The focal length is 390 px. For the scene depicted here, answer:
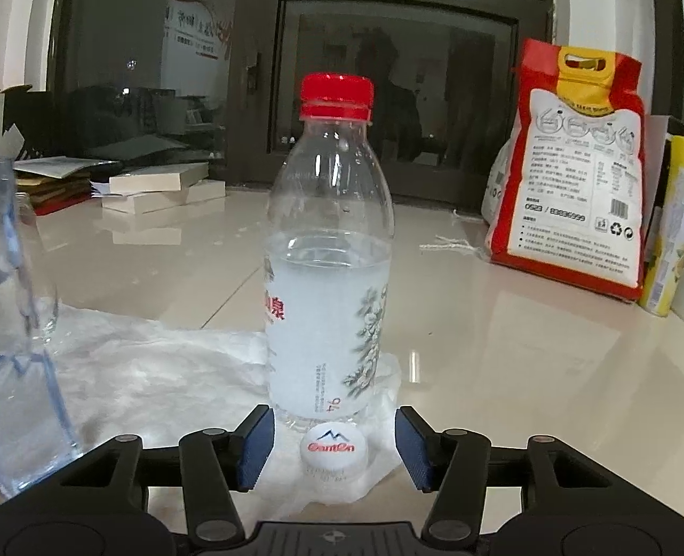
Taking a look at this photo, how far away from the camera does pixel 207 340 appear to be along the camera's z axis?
28.0 centimetres

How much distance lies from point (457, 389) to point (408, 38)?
31.82 inches

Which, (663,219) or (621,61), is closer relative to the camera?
(663,219)

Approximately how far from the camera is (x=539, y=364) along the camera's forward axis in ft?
0.96

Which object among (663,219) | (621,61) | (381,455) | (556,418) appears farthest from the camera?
(621,61)

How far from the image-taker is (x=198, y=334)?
0.946 ft

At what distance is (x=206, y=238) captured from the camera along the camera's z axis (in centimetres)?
54.0

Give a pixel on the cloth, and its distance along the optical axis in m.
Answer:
[160, 370], 0.242 m

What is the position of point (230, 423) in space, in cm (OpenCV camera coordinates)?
(-6.1, 7.9, 20.1)

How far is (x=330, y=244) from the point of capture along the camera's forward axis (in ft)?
0.55

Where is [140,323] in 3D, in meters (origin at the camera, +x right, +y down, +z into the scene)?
(-0.166, 0.034, 0.297)

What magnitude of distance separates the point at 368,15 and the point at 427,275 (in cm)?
66.6

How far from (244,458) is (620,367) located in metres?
0.35

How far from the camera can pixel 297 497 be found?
159 mm

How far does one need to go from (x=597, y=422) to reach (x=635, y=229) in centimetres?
33.1

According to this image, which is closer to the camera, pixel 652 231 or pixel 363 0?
pixel 652 231

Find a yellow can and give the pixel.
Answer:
(673, 225)

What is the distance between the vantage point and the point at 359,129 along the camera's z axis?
167mm

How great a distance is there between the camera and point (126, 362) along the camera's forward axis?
9.62 inches
